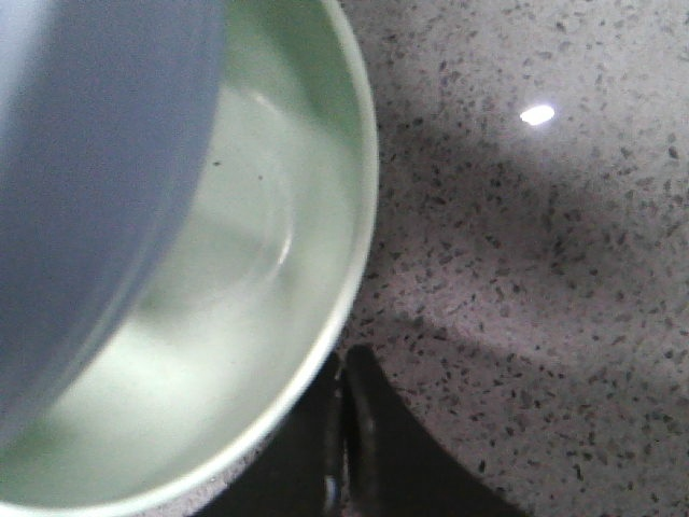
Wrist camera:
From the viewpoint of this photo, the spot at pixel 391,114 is 5.9 inches away.
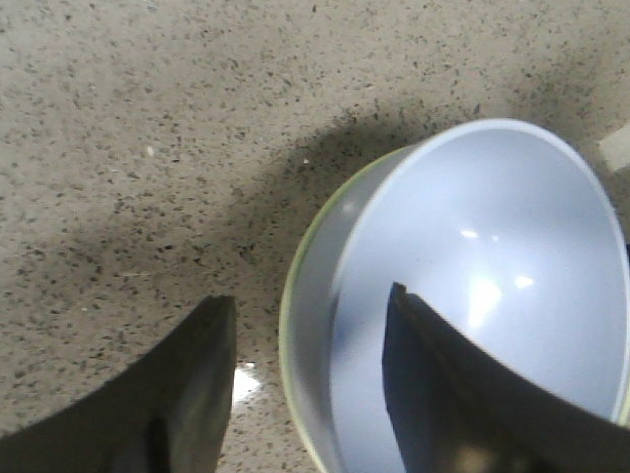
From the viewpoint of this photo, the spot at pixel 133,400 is 3.0 inches away.
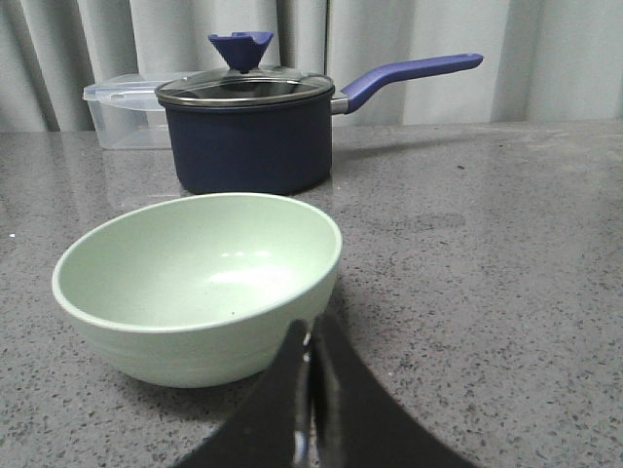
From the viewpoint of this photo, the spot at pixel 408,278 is 12.0 inches away.
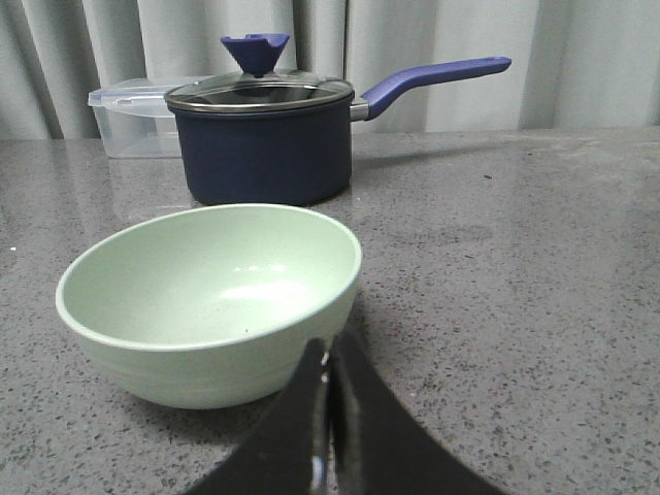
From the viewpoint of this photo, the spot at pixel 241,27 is 25.2 inches away.
